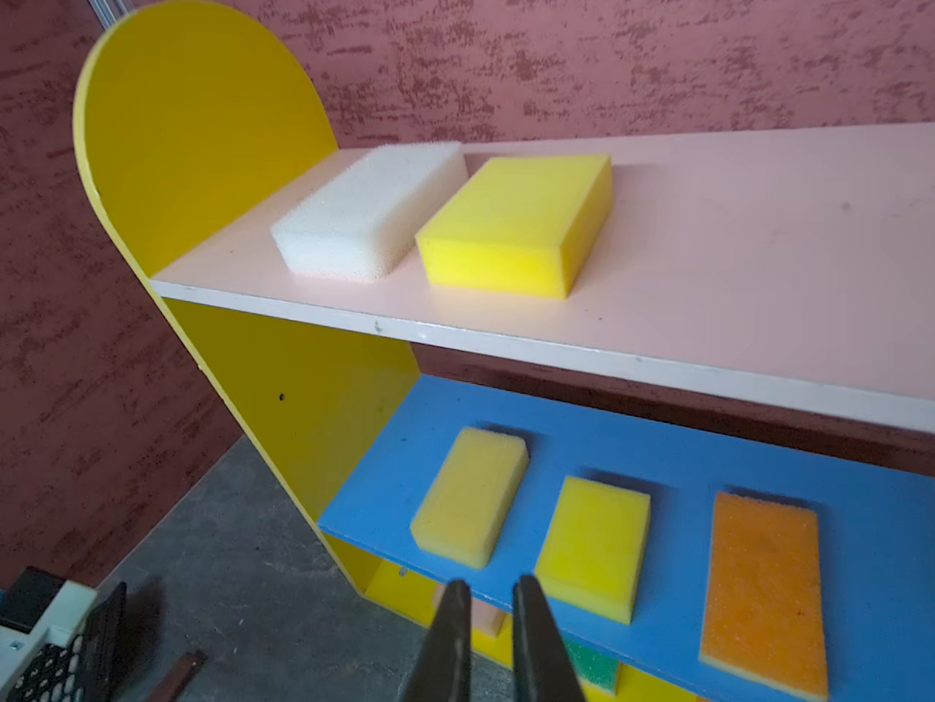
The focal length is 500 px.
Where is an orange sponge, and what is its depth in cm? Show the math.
Location: (761, 639)
Edge pixels: (763, 683), (781, 504)
Apparent size = sqrt((781 - 763)^2 + (683 - 504)^2) = 180 px
Physical size: about 11.5 cm
Distance = focal length * physical size / apparent size = 500 * 11.5 / 180 = 31.9 cm
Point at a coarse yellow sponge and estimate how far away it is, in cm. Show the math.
Location: (456, 528)
Edge pixels: (444, 556), (493, 432)
Apparent size = sqrt((493 - 444)^2 + (556 - 432)^2) = 133 px
Physical size: about 11.4 cm
Distance = focal length * physical size / apparent size = 500 * 11.4 / 133 = 42.9 cm
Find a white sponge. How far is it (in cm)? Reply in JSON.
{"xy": [347, 235], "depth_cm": 25.0}
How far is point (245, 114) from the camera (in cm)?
37.5
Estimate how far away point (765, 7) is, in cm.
34.8
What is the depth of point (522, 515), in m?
0.440
